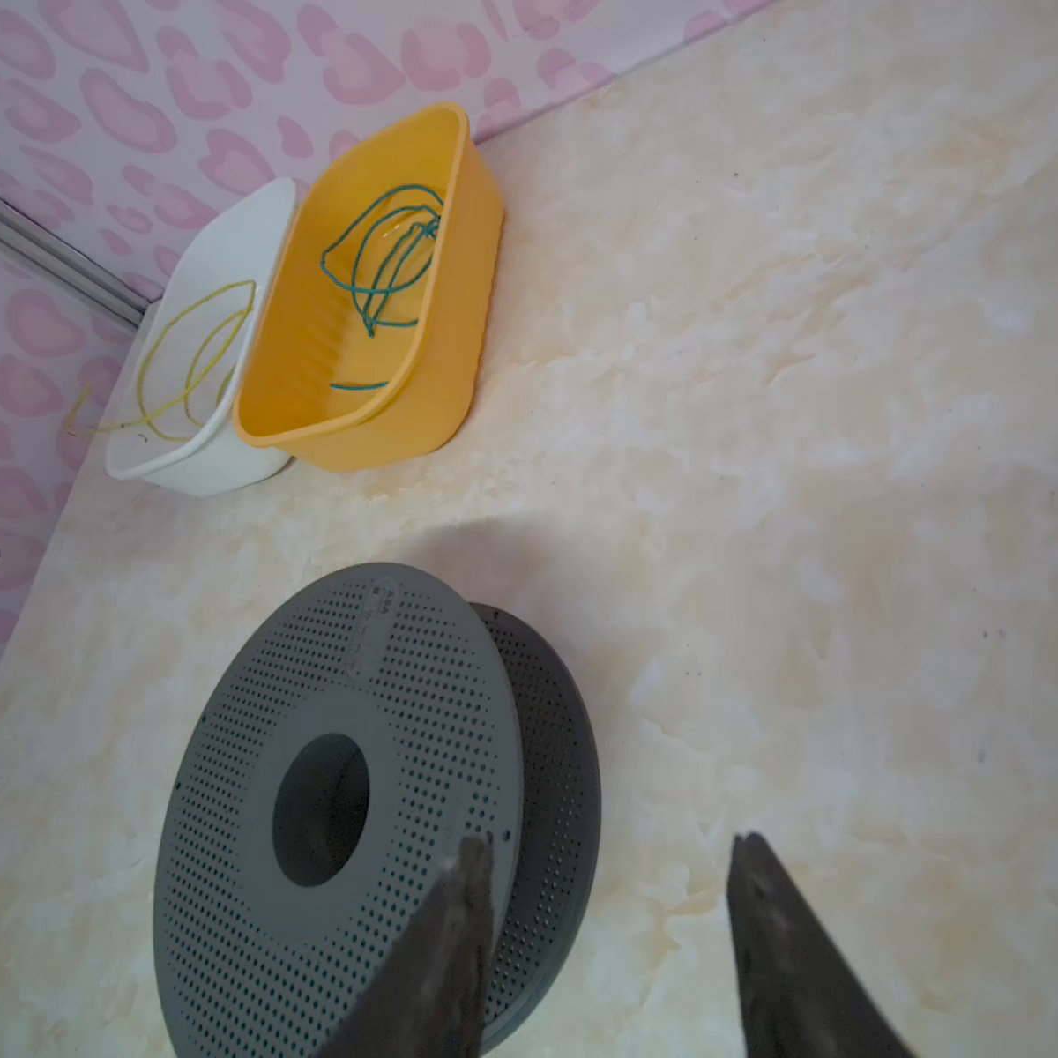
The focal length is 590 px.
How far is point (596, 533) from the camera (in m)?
0.312
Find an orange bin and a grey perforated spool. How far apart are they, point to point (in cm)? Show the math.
Orange bin: at (314, 350), depth ≈ 44.7 cm
Grey perforated spool: at (361, 721), depth ≈ 25.0 cm
Offset in the image plane ≈ 23.5 cm
Depth offset = 44.7 − 25.0 = 19.7 cm
Total distance = √(offset in the image plane² + depth offset²) = √(23.5² + 19.7²) = 30.7 cm
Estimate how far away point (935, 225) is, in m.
0.289
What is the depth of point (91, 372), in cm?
71.8
